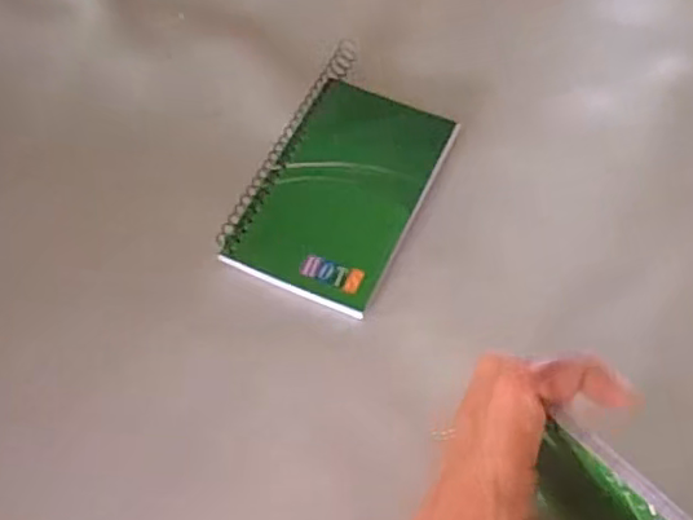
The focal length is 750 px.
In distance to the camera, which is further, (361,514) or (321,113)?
(321,113)

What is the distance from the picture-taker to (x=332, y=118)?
416 millimetres

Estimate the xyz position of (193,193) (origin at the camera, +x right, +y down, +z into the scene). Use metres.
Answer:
(-0.087, -0.038, 0.430)

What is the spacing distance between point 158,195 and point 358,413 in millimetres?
185

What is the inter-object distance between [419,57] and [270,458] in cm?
24.6

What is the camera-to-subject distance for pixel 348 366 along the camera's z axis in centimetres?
34.3

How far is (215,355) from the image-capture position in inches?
14.26

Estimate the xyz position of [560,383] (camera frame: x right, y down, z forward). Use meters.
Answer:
(0.071, 0.041, 0.244)

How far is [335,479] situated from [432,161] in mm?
176

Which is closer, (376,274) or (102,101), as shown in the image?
(376,274)

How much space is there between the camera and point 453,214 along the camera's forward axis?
1.241ft

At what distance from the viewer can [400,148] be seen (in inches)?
15.99

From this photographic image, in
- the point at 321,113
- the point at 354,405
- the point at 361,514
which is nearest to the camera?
the point at 361,514

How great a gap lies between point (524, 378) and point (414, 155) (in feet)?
0.61

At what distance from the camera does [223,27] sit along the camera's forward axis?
46.5 centimetres

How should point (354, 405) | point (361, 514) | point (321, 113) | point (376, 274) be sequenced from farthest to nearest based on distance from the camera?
point (321, 113), point (376, 274), point (354, 405), point (361, 514)

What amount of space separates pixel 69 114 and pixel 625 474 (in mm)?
359

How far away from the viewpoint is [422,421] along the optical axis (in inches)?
12.61

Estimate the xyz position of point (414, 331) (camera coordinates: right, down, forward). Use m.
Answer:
(0.032, 0.033, 0.347)

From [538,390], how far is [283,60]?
0.28m

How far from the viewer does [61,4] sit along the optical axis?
18.70 inches

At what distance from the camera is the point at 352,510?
0.991ft

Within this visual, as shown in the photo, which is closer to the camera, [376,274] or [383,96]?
[376,274]
